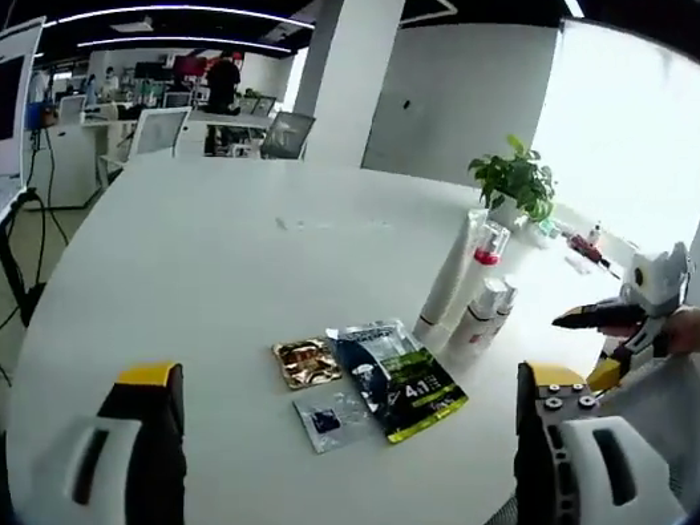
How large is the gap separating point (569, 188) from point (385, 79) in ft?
9.63

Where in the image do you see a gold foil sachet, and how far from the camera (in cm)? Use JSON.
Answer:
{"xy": [306, 362], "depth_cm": 29.2}

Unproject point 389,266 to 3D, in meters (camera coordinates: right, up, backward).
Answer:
(0.074, -0.008, -0.519)

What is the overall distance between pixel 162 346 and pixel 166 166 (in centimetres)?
74.1

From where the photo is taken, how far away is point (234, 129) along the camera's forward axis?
2282mm

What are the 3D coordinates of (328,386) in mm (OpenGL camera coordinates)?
(-22, -129, -273)

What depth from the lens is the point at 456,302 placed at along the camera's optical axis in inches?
14.24

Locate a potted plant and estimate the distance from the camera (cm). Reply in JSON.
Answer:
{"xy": [516, 181], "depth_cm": 87.6}

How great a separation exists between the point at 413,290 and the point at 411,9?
416.7 cm

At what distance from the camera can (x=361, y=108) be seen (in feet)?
9.02

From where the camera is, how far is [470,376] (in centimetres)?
31.5

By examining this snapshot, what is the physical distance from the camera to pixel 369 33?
2.27m

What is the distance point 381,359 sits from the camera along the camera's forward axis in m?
0.32

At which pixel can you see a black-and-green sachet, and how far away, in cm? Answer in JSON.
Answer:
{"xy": [399, 380], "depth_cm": 29.2}

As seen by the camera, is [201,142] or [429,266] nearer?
[429,266]

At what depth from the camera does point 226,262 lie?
41.1cm

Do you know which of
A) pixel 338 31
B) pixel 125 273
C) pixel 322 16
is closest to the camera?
pixel 125 273

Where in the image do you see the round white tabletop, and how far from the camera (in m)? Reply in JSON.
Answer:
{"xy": [215, 267], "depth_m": 0.393}

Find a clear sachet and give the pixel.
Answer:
[332,418]

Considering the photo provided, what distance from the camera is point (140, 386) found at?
0.07 meters

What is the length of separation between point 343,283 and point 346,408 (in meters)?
0.22

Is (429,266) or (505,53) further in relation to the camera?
(505,53)
